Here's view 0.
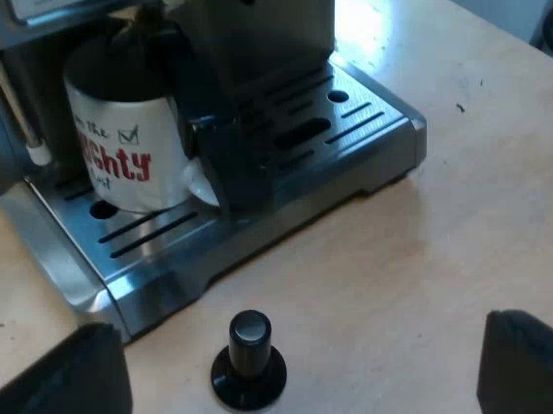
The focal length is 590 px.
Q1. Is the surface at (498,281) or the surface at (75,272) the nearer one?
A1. surface at (75,272)

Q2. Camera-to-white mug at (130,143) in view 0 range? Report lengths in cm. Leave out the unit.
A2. 35.5

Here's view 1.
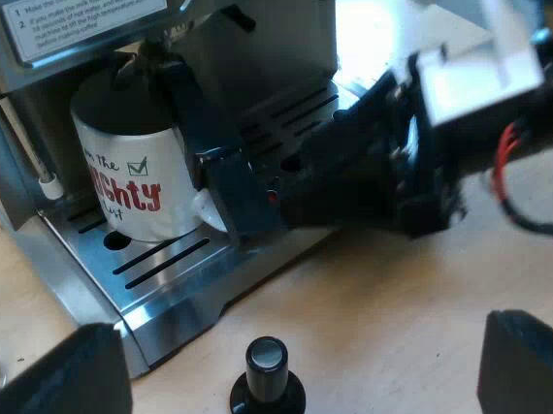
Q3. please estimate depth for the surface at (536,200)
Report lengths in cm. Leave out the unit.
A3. 52.1

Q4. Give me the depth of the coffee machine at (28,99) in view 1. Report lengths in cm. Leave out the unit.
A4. 36.4

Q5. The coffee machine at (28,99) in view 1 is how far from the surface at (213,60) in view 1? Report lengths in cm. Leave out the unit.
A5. 14.2

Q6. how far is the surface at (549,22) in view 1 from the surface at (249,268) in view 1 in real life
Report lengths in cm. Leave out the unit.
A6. 23.7

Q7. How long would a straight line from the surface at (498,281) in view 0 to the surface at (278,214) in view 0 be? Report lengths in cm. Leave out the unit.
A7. 18.0

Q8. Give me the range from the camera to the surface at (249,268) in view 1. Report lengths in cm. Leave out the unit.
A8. 41.0

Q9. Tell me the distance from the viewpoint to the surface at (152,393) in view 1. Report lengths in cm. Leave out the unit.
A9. 39.1

